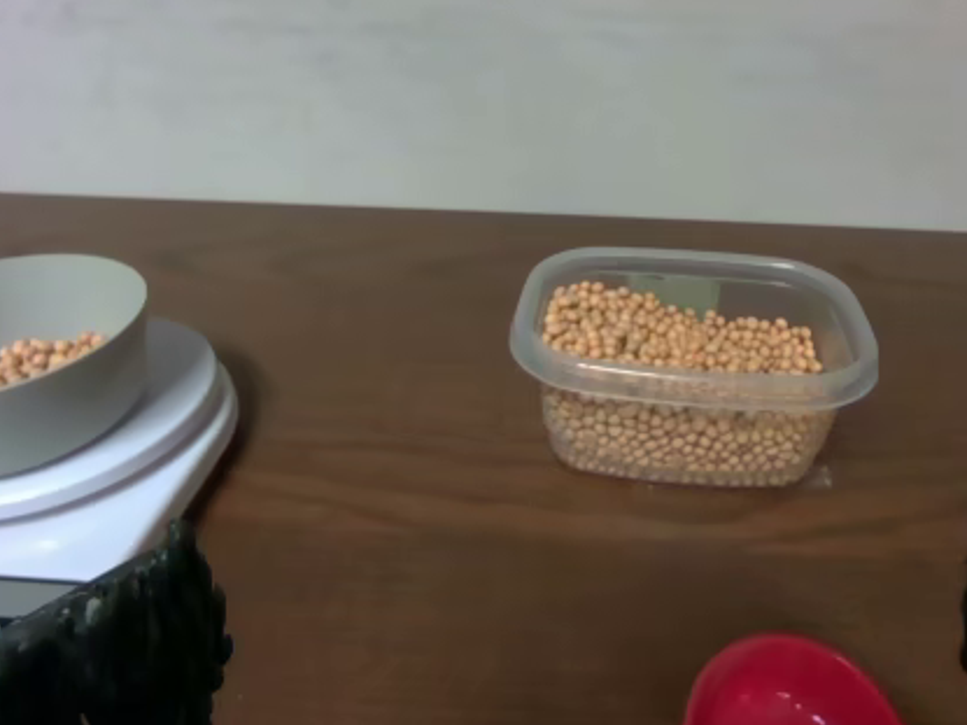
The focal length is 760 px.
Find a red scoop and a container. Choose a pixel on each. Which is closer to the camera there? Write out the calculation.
Red scoop: pixel (784, 695), depth ~ 24.3 cm
Container: pixel (651, 423), depth ~ 32.8 cm
Compare the depths: 24.3 < 32.8
Closer to the camera: red scoop
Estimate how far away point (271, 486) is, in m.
0.352
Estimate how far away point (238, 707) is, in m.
0.260
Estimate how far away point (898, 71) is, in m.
0.558
